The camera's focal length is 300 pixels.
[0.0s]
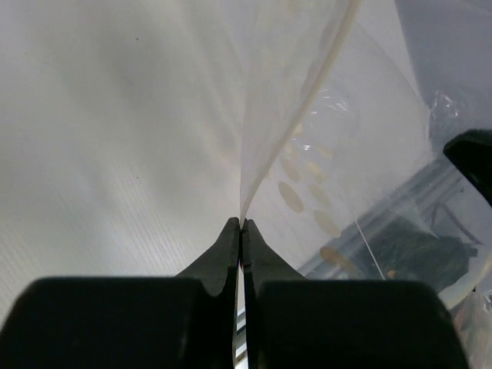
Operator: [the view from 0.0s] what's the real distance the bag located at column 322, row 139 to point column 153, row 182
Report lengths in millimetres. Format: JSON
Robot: {"answer_mm": 276}
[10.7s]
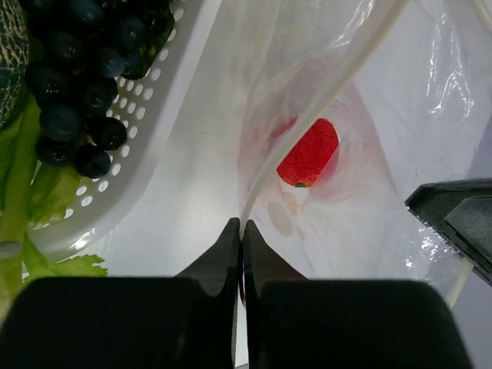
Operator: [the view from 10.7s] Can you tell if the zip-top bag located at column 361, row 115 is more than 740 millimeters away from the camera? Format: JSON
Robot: {"answer": false}
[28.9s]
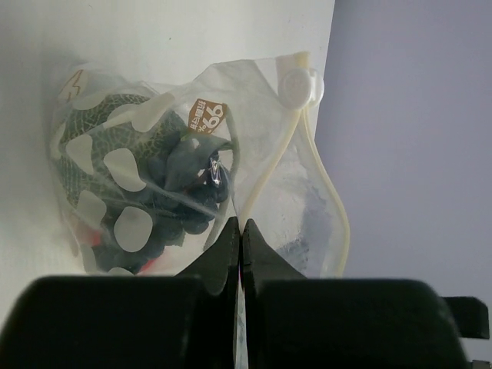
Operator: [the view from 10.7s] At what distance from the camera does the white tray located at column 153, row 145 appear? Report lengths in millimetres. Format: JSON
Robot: {"answer_mm": 158}
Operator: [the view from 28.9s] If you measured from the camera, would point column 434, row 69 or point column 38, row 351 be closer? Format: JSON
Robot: {"answer": "point column 38, row 351"}
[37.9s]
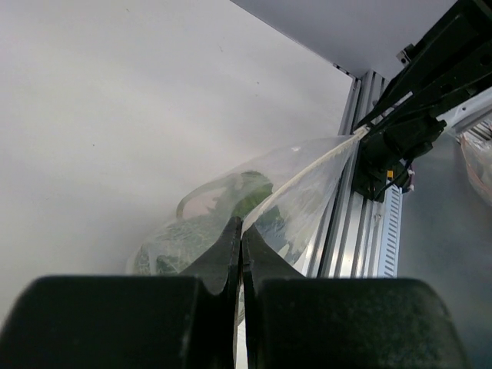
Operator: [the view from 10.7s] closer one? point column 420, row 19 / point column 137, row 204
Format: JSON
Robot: {"answer": "point column 137, row 204"}
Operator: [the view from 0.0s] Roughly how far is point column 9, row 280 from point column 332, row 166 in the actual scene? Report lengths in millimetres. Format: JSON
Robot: {"answer_mm": 437}
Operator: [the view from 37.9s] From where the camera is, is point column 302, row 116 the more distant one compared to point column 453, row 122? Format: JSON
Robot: {"answer": true}
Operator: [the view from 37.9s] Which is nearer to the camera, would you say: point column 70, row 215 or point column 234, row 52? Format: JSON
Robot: {"answer": "point column 70, row 215"}
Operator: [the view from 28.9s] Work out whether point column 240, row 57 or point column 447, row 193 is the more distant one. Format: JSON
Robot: {"answer": "point column 447, row 193"}
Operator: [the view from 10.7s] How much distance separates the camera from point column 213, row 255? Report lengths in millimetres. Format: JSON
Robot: {"answer_mm": 95}
